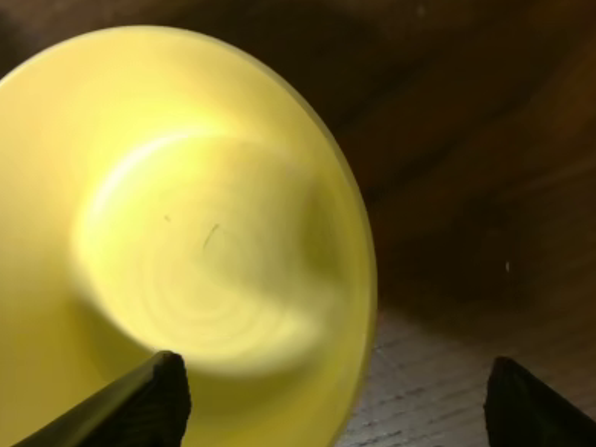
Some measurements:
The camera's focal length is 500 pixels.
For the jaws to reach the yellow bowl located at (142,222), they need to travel 2 inches to the left, 0 inches up and 3 inches forward.
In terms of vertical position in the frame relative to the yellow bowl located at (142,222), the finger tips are further down.
